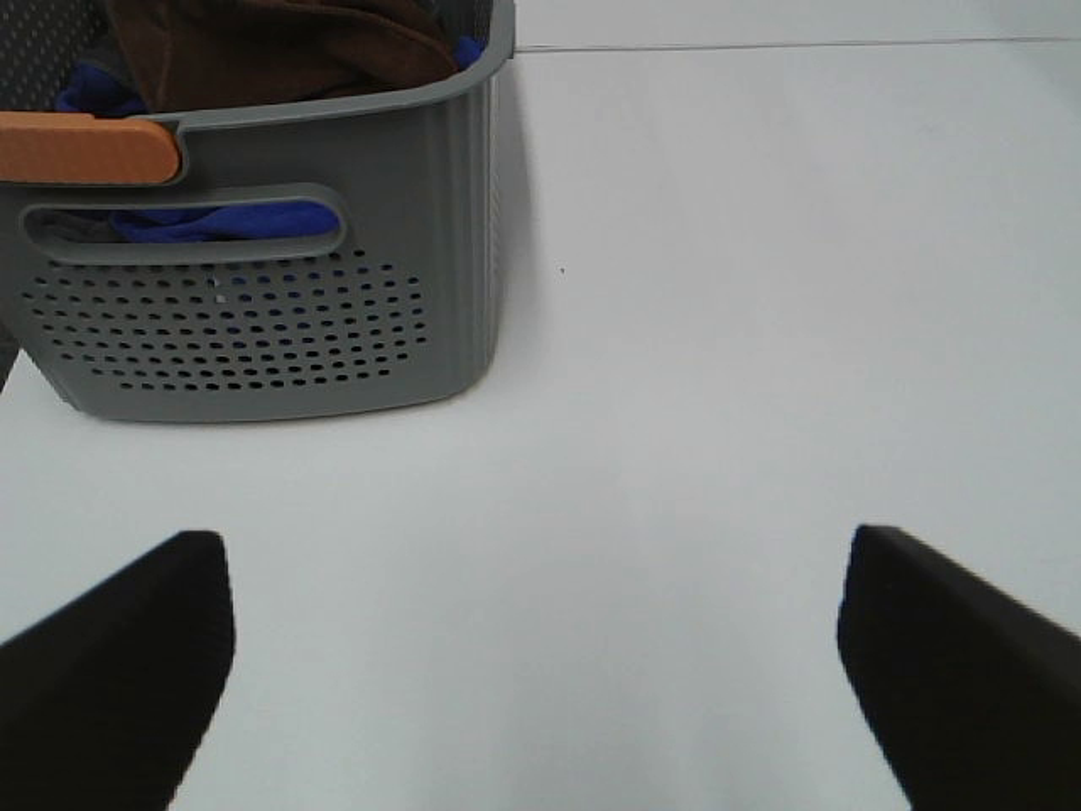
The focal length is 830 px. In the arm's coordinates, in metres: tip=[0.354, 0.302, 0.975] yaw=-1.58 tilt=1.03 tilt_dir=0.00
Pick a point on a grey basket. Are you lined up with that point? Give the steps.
Grey basket: at (255, 330)
Where the gripper would land, going straight down: below the picture
Error right in the picture ≈ -0.128 m
Error up in the picture ≈ 0.204 m
Picture right, in the arm's axes = (cos(yaw), sin(yaw)) = (cos(-1.58), sin(-1.58)) = (-0.009, -1.000)
Picture up, in the arm's axes = (-sin(yaw), cos(yaw)) = (1.000, -0.009)
Move = error right * picture right + error up * picture up = -0.128 * (-0.009, -1.000) + 0.204 * (1.000, -0.009) = (0.205, 0.126) m
Goal = tip + move = (0.354, 0.302) + (0.205, 0.126) = (0.559, 0.428) m
Length of the move = sqrt(0.205^2 + 0.126^2) = 0.241 m
Lined up (within 0.02 m)? 0.241 >= 0.02, so no
